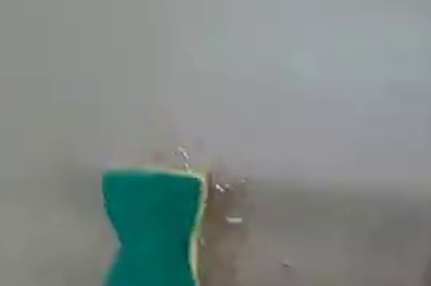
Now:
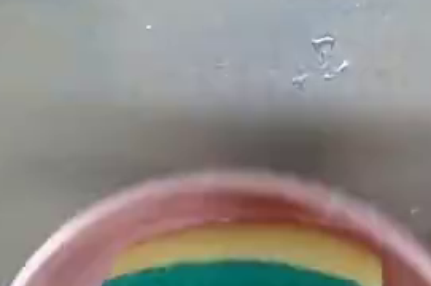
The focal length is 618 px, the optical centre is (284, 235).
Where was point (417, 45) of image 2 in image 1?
out of view
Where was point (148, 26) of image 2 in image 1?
out of view
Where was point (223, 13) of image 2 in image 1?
out of view
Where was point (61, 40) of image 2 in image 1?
out of view
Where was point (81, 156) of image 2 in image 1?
out of view
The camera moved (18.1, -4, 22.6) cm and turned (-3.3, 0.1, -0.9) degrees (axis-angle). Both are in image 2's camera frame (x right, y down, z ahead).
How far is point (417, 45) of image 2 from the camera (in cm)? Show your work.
Same point in image 1: out of view, so can't triangulate
Estimated depth ~ 18.7 cm
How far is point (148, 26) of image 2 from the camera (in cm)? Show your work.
Same point in image 1: out of view, so can't triangulate
Estimated depth ~ 18.9 cm
